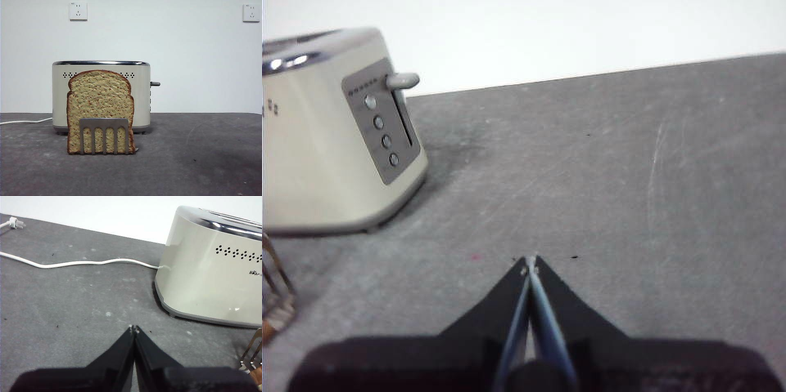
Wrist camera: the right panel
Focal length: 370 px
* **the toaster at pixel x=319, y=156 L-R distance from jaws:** left 19.0 cm
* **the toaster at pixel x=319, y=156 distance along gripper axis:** 22.0 cm
